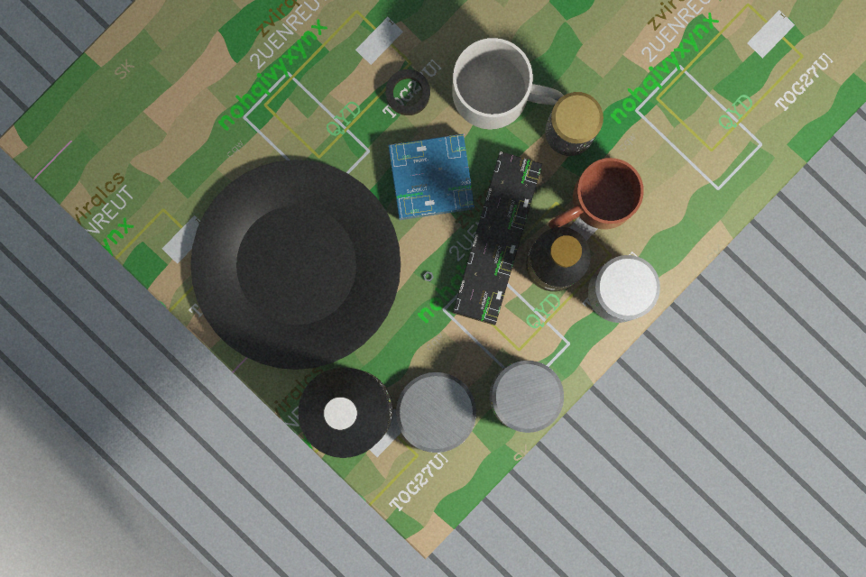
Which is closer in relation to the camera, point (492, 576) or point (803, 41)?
point (803, 41)

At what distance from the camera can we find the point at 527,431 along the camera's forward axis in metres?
2.320

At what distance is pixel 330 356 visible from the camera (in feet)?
7.930

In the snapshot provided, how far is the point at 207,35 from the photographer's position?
2.446 metres

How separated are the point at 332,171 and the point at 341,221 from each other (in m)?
0.054

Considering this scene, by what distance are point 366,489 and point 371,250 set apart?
256mm

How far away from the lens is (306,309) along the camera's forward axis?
242.9cm

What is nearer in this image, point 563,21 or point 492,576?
point 563,21

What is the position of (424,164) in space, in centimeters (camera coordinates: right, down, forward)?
(-0.9, -13.2, 240.8)

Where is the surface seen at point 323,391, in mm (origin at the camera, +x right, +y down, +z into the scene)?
(-105, 99, 2165)

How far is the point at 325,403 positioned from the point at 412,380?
0.263m

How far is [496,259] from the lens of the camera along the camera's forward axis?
2.397 m

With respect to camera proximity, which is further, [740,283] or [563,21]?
[740,283]

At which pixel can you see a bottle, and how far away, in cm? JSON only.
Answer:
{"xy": [345, 412], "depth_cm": 211.7}

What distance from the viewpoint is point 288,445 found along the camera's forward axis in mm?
3341

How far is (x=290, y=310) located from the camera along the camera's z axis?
2.429m

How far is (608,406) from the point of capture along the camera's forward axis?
131.65 inches

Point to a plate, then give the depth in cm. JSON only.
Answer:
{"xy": [295, 264], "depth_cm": 243.1}

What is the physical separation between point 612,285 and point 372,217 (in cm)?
28.2
